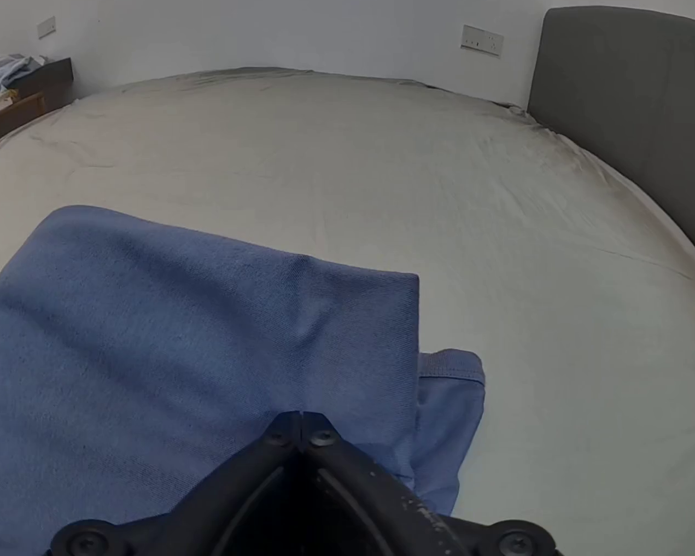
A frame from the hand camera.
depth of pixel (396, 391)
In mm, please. It's roughly 115 mm from the lens.
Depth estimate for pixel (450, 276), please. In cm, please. Pixel (450, 276) sits about 20.9 cm away.
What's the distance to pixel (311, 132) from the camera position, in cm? Estimated at 40.9 cm.
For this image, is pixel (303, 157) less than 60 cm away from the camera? yes
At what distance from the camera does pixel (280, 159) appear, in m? Somewhere near 0.322 m.
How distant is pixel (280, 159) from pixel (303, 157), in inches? Straight line: 1.0 in.
